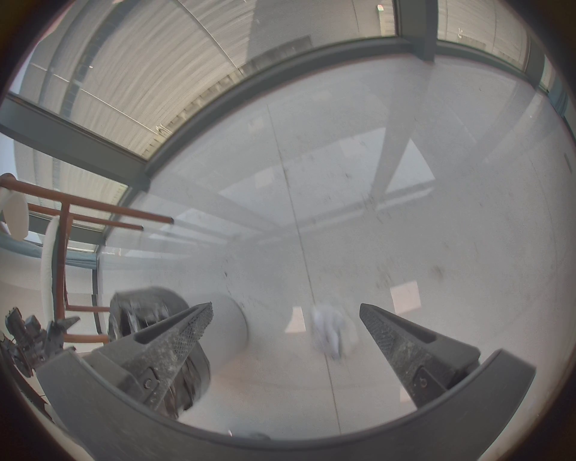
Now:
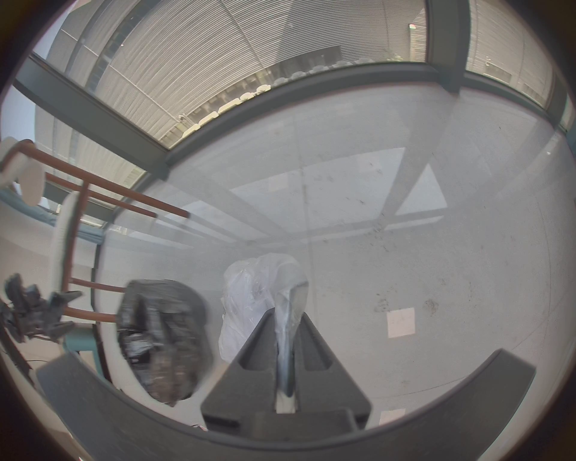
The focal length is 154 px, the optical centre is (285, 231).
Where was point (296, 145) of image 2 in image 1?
[273, 132]
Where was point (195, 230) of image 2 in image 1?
[183, 237]
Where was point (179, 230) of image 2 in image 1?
[167, 239]
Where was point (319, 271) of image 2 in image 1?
[315, 258]
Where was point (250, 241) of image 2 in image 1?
[239, 238]
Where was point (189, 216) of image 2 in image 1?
[173, 222]
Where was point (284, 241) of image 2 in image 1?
[274, 232]
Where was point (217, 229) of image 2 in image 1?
[204, 232]
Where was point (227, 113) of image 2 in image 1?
[200, 113]
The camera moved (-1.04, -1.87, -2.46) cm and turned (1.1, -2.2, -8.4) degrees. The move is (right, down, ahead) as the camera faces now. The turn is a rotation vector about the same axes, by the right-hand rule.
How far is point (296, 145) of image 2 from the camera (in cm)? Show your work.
Match in image 1: (273, 132)
Lens distortion: too large to triangulate
Depth by eye ≈ 43.8 cm
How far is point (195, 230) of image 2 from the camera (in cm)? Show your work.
Match in image 1: (183, 237)
Lens distortion: too large to triangulate
Depth by eye ≈ 53.0 cm
